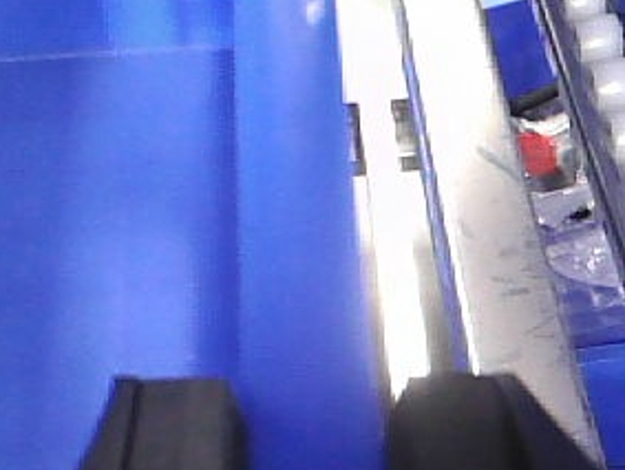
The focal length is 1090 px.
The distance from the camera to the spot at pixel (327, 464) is 10.4 cm.
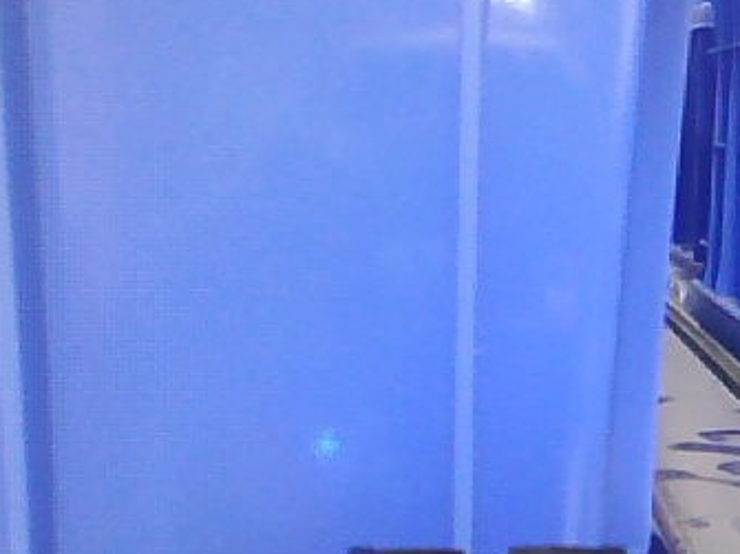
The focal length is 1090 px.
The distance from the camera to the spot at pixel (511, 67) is 18.6 cm.
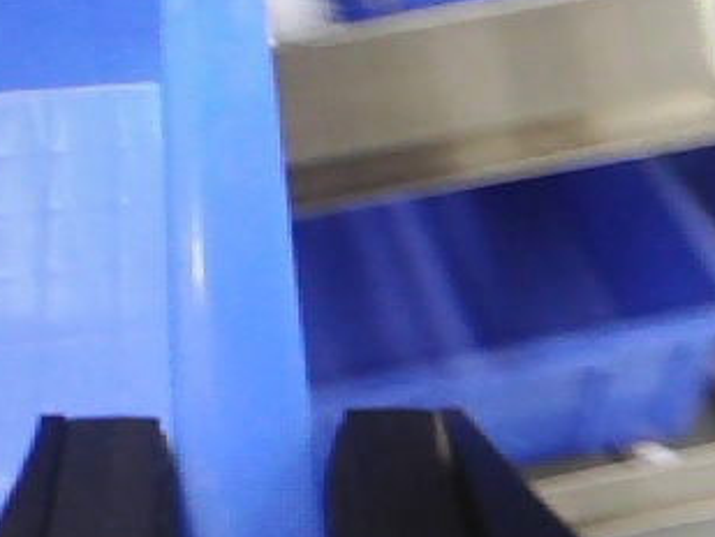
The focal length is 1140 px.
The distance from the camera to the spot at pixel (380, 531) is 9.4 cm.
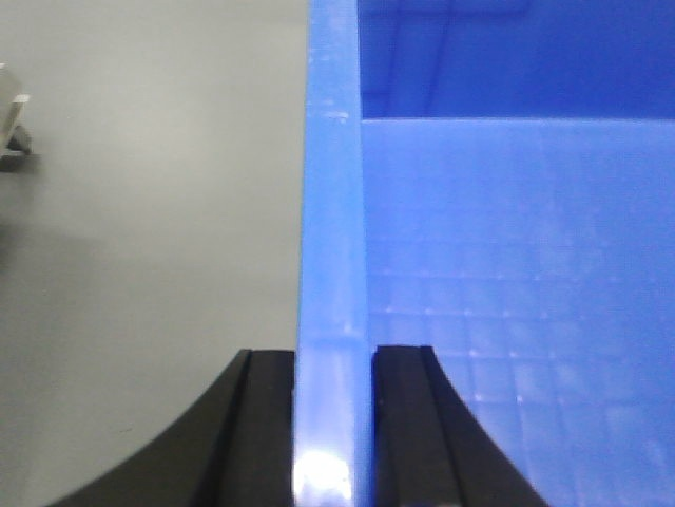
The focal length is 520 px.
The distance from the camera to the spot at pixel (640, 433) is 27.2 cm.
